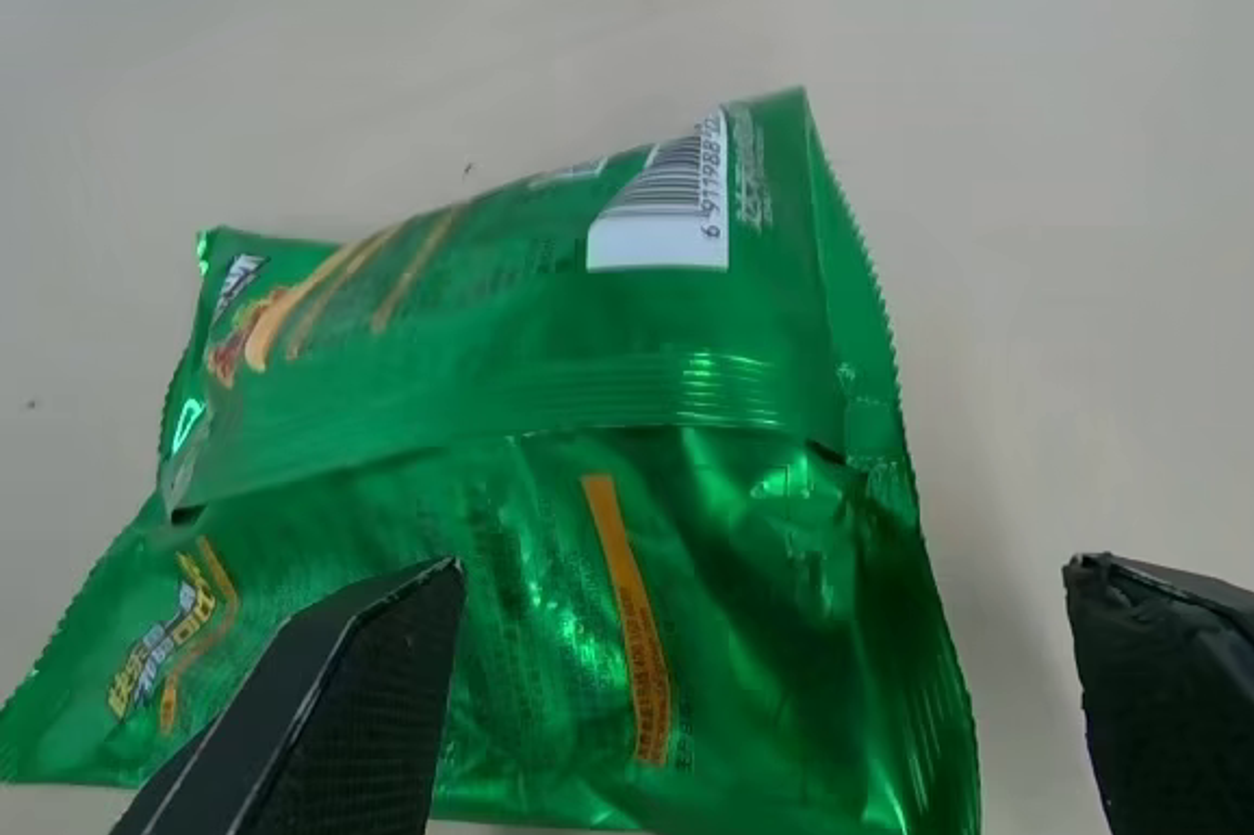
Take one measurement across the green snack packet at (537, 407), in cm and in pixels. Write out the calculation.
True size ≈ 10.0 cm
Edge pixels: (484, 820), (569, 168)
Size in the image = sqrt((569 - 484)^2 + (820 - 168)^2) = 658 px
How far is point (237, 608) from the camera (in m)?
0.135
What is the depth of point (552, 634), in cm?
11.3
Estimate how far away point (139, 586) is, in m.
0.147
